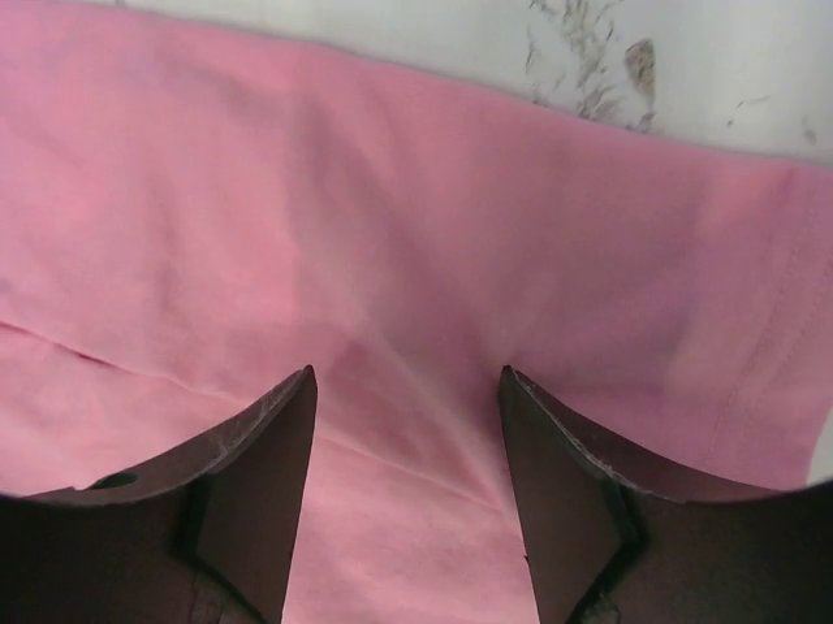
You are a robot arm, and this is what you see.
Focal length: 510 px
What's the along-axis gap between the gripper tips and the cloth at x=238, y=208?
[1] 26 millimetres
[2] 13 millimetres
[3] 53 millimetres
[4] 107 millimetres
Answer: 3
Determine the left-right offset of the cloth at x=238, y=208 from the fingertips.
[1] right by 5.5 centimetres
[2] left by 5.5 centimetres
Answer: 2
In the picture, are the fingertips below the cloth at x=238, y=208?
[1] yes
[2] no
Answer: 1
